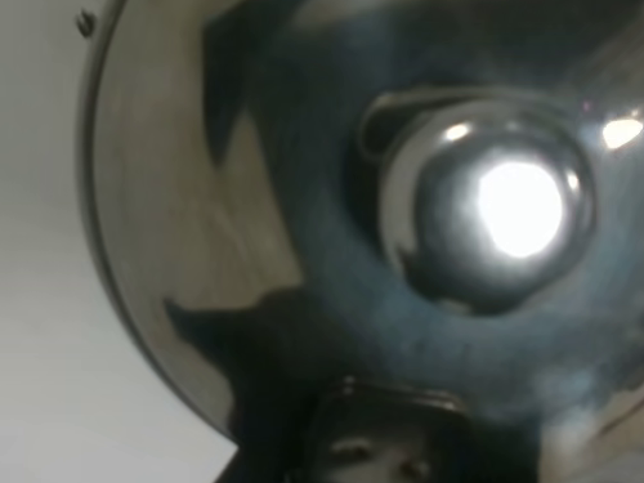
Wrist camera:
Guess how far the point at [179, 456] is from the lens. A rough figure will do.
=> 31 cm
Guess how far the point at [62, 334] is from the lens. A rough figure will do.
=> 30 cm
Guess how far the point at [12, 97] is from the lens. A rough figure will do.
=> 26 cm
